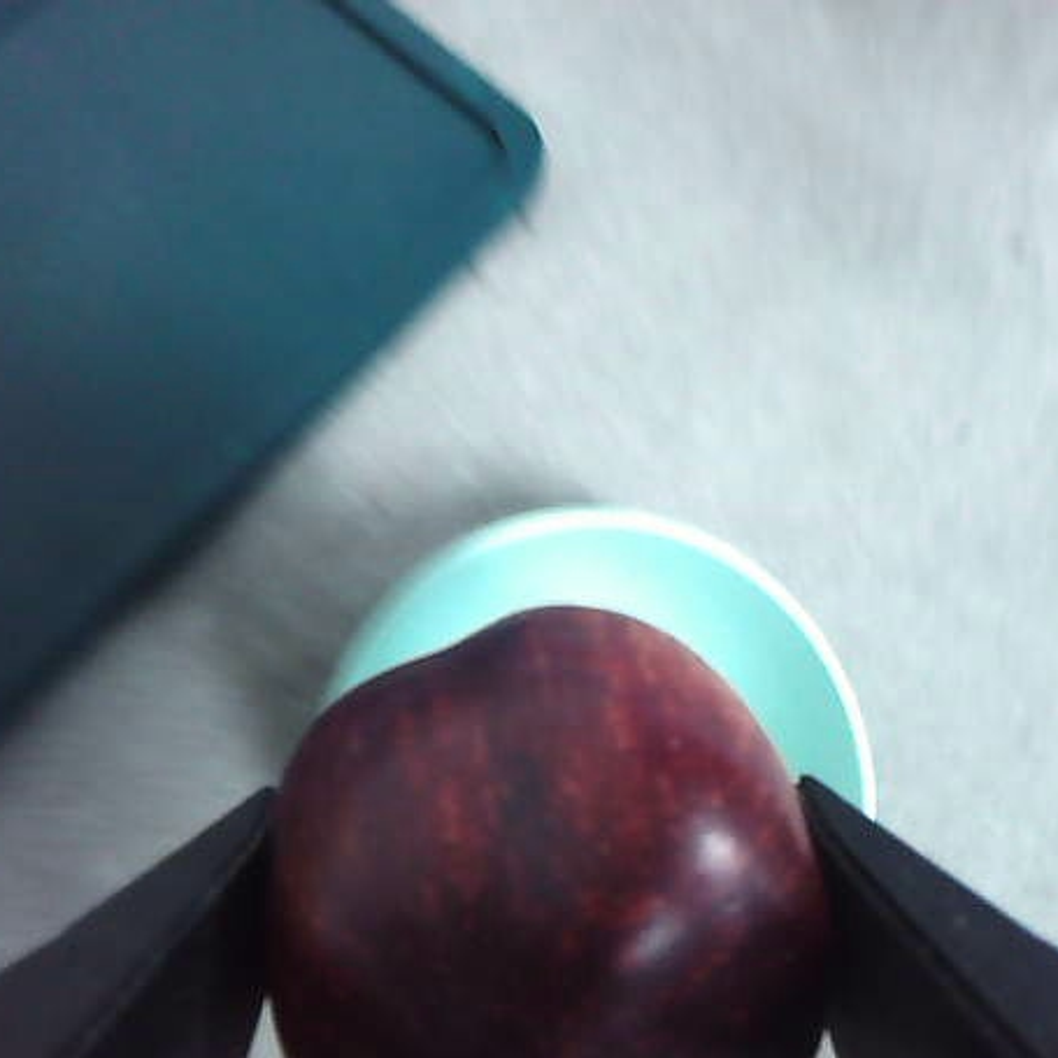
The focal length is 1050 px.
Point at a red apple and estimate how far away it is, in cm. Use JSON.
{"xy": [549, 894], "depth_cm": 8.8}
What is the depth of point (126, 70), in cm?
31.0
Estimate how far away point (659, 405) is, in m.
0.31
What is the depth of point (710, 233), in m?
0.33
